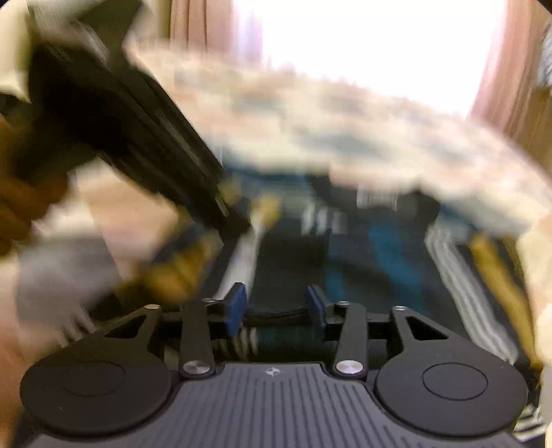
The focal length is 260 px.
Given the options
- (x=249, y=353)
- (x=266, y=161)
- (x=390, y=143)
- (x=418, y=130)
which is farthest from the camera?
(x=418, y=130)

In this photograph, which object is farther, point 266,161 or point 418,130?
point 418,130

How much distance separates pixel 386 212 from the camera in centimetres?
27.3

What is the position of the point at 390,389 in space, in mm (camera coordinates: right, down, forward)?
(27, 36, 47)

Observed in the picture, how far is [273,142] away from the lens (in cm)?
41.5

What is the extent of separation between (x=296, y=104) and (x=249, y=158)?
310mm

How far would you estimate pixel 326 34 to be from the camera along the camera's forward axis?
3.969ft

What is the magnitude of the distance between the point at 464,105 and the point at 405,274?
1.810 metres

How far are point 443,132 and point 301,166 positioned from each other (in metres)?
0.569

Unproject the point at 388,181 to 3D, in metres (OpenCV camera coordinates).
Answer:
(0.164, -0.077, 0.340)

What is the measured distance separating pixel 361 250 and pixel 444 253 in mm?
102

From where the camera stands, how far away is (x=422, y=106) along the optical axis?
0.759 m

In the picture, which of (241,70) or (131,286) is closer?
(131,286)

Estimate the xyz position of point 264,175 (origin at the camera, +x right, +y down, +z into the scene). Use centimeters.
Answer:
(-1.3, -7.6, 32.7)

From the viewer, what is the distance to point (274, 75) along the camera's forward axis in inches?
30.03

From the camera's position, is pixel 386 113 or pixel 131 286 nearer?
pixel 131 286

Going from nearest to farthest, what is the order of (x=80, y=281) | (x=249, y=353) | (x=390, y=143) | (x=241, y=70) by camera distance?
1. (x=249, y=353)
2. (x=80, y=281)
3. (x=390, y=143)
4. (x=241, y=70)

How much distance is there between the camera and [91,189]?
0.940 ft

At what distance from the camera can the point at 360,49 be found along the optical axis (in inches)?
48.04

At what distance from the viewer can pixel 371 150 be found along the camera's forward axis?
42.7 centimetres

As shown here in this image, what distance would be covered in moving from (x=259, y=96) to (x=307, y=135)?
0.252 meters

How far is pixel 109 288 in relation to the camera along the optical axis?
169 millimetres

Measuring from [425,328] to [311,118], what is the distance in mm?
528
